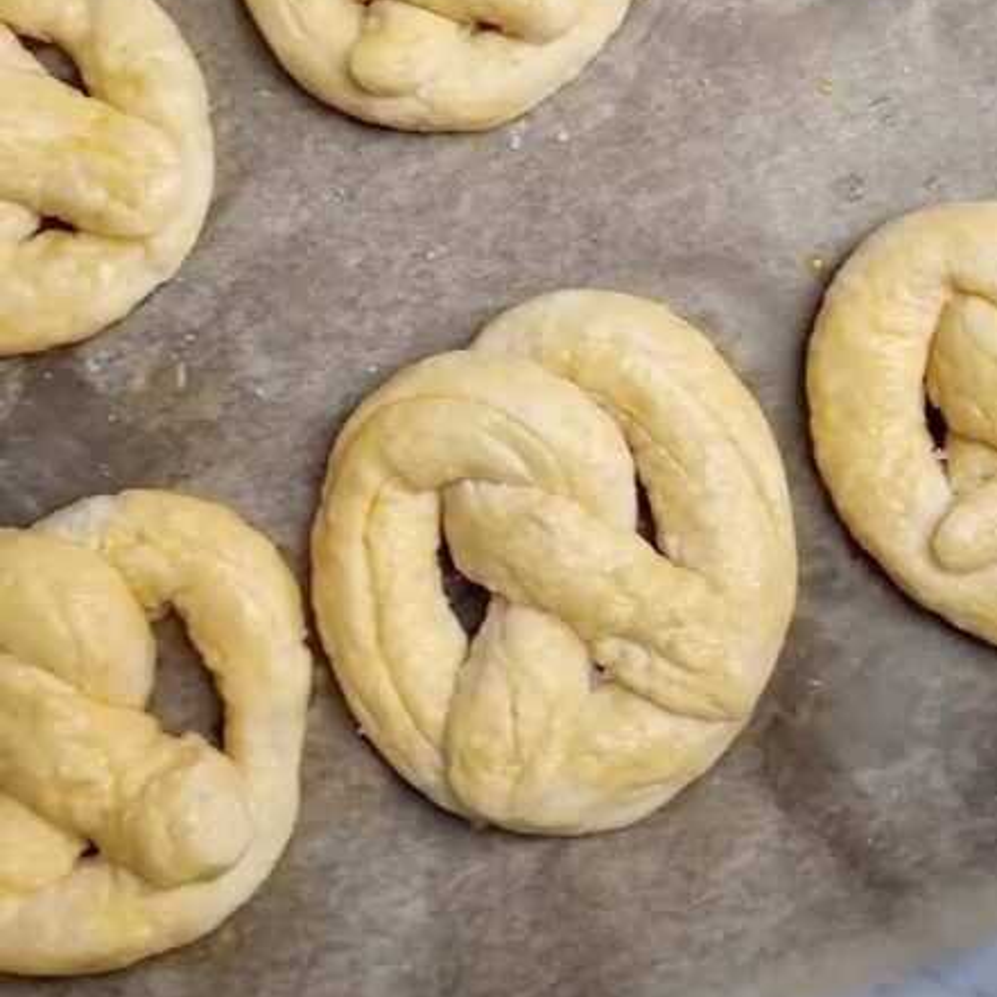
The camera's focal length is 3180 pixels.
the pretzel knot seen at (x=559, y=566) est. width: 10.0 cm
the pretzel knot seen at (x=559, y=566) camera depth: 65.7 cm
